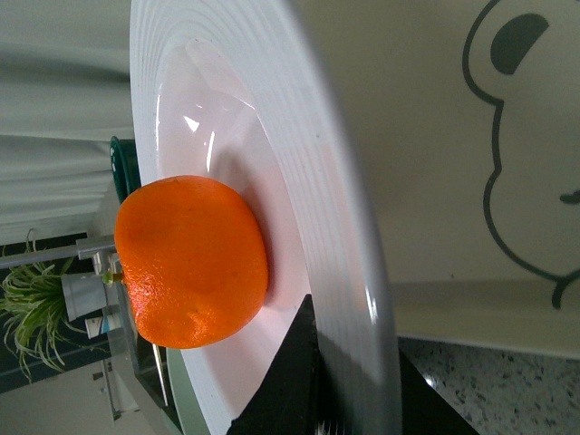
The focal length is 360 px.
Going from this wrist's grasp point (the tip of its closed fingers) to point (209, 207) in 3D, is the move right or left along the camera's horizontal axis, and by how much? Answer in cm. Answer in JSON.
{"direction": "left", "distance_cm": 3.9}

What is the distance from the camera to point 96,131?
508 mm

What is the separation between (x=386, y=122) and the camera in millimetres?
141

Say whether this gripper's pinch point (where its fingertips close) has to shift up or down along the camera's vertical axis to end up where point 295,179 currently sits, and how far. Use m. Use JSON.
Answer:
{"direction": "up", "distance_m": 0.030}

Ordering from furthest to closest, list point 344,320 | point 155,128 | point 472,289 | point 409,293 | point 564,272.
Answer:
point 155,128
point 409,293
point 472,289
point 564,272
point 344,320

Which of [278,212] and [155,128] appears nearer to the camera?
[278,212]

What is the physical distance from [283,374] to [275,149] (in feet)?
0.143

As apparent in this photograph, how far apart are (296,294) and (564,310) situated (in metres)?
0.087

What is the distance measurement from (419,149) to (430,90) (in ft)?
0.067

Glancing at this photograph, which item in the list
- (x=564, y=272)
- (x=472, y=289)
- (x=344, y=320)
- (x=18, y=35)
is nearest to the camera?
(x=344, y=320)

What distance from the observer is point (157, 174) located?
0.213 m

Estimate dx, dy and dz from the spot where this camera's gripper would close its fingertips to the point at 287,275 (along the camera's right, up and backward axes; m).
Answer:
(-0.009, 0.001, -0.046)

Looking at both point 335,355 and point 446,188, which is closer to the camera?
point 335,355

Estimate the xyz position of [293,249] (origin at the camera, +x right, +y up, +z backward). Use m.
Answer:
(0.001, -0.011, -0.138)

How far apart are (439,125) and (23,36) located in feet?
1.126

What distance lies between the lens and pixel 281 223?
140mm

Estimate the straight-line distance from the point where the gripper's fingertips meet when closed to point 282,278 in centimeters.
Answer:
5.1

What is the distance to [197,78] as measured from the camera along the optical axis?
14.7 centimetres

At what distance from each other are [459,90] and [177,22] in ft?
0.307

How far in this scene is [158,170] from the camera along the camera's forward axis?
21.1 cm

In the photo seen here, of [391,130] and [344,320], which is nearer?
[344,320]

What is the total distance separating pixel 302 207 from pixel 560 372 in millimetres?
106

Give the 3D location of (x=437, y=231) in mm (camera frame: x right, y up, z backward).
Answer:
(54, -3, -132)

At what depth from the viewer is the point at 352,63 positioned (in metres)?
0.150

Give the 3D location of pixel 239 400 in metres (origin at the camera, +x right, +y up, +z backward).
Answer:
(-0.024, -0.086, -0.173)

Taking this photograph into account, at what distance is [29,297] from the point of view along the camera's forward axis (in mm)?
1242

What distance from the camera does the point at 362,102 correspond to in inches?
5.88
